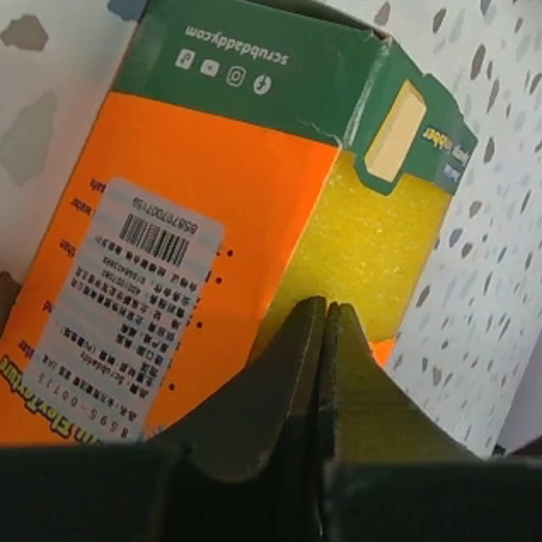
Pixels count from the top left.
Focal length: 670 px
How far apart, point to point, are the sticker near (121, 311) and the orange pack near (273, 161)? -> 4.6 cm.
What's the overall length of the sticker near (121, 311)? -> 5.0 cm.
